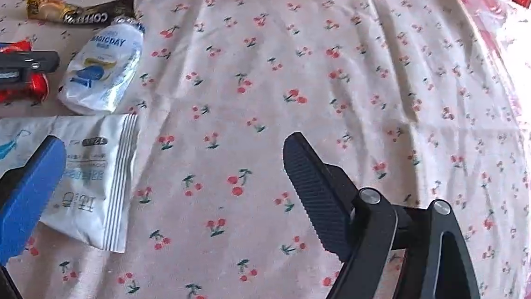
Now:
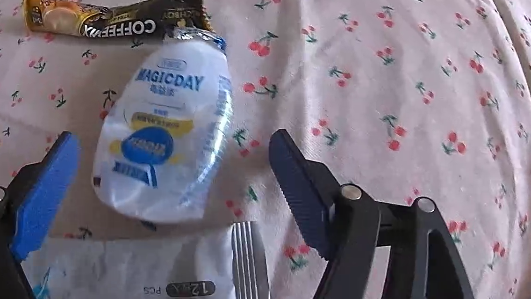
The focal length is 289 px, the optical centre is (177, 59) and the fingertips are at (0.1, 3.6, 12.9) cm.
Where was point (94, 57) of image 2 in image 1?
[68, 35]
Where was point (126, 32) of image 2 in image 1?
[90, 21]
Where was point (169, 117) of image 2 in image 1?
[104, 61]
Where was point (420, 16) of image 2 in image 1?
[291, 20]
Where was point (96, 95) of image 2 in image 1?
[67, 54]
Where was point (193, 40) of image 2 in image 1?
[124, 23]
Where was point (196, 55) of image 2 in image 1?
[123, 30]
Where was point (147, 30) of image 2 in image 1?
[102, 19]
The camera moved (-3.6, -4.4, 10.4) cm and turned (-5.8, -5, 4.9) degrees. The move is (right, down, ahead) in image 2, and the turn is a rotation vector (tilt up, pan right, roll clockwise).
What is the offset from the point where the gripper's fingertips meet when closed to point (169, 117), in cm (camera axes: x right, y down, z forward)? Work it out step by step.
In image 1: (104, 61)
Lens distortion: small
Corrected for the turn = (104, 61) rotated by (5.8, 5, -4.9) degrees = (129, 37)
Shift in y = 37 - 117 = -80 px
Pixels from centre = 37 - 59 = -22 px
Depth = (focal length * move down - pixels from centre * move ahead) / shift = (289 * (-4.4) - (-22) * 10.4) / (-80) = (-1271.6 - (-228.8)) / (-80) = -1042.8 / (-80) = 13.0 cm
Right of the camera = (x - centre x) * depth / focal length = (169 - 177) * 13.0 / 289 = -0.4 cm
Down from the camera = (y - centre y) * depth / focal length = (117 - 59) * 13.0 / 289 = 2.6 cm
From the fingertips = (right, down, depth) - fingertips = (-0.4, 2.6, 13.0) - (0.1, 3.6, 12.9) = (-0.5, -1.0, 0.1) cm
Between the fingers? yes
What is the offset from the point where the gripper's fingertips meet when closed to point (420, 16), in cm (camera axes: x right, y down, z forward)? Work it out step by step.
In image 1: (291, 20)
Lens distortion: too large to triangulate
Depth by eye ~ 13.7 cm
Right of the camera ~ 16.0 cm
Down from the camera ~ -2.8 cm
From the fingertips = (right, down, depth) - fingertips = (16.0, -2.8, 13.7) - (0.1, 3.6, 12.9) = (15.9, -6.4, 0.8) cm
Between the fingers? no
